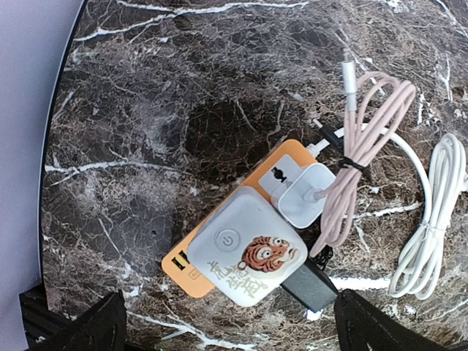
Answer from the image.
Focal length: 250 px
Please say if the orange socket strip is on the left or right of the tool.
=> Left
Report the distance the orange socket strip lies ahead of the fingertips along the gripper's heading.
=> 91 mm
